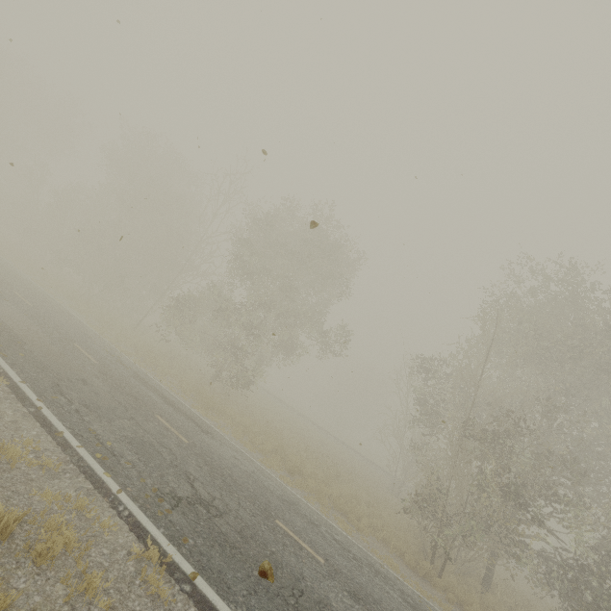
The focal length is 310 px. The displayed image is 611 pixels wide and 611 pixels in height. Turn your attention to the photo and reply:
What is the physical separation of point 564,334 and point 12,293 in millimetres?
24062

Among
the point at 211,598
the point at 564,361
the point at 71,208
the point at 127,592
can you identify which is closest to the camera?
the point at 127,592

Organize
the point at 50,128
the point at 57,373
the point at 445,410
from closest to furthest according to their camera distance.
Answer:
the point at 57,373 → the point at 445,410 → the point at 50,128

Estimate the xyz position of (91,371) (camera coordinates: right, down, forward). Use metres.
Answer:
(-7.14, 2.22, 10.29)

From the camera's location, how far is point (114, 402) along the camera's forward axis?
29.8ft

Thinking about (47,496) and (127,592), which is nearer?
(127,592)

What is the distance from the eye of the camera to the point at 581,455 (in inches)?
633

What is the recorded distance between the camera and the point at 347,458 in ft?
99.6

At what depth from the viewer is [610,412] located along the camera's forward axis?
1498 cm

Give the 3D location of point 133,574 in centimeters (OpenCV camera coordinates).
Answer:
(-252, 394, 450)

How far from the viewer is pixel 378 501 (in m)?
18.3

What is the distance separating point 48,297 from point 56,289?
247 inches

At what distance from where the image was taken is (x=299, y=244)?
79.5 ft

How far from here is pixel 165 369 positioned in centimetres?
1728

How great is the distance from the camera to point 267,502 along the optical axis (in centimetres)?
888

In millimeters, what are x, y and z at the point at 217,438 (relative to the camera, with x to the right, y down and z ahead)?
(-3394, 5141, 11908)

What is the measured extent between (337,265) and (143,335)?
1669cm

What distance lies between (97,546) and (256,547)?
3.22m

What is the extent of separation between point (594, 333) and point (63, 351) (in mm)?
20949

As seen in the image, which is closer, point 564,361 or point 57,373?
point 57,373

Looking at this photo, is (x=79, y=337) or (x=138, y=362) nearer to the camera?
(x=79, y=337)

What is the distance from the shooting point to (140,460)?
7.05 metres
